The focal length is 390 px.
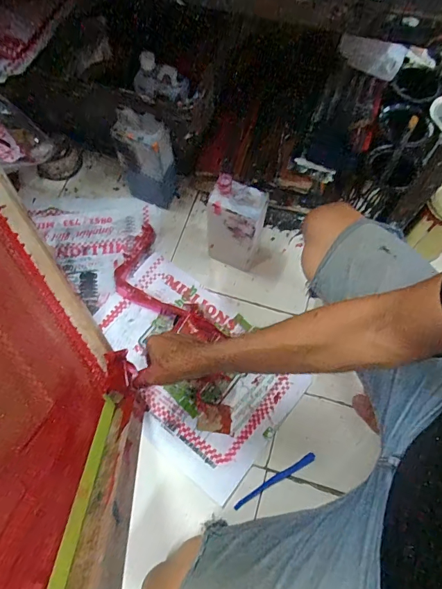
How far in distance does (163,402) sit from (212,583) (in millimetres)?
310

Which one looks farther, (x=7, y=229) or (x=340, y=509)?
(x=7, y=229)

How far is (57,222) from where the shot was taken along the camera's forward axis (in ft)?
2.78

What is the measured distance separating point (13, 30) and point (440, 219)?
867 millimetres

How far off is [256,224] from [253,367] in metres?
0.28

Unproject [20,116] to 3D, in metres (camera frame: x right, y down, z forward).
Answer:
(-0.380, -0.338, 0.745)

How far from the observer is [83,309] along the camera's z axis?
631 mm

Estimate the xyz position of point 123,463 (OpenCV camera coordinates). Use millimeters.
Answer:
(-129, 223, 500)

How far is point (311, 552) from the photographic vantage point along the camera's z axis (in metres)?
0.45

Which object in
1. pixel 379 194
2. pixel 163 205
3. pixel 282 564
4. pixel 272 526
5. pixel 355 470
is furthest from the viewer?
pixel 163 205

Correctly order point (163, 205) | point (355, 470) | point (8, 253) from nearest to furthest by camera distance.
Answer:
point (8, 253) < point (355, 470) < point (163, 205)

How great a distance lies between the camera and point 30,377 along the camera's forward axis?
1.507 feet

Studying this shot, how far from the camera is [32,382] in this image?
459 millimetres

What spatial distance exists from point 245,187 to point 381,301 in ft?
1.03

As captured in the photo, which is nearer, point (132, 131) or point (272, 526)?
point (272, 526)

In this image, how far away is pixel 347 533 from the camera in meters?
0.45

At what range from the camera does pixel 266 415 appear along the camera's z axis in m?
0.71

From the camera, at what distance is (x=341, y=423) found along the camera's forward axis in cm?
70.0

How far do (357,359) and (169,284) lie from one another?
0.47m

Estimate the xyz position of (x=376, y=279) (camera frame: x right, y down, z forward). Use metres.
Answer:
(0.225, -0.021, 0.561)

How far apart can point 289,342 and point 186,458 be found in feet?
1.16

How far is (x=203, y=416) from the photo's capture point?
2.309ft

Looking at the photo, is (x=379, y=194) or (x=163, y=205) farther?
(x=163, y=205)
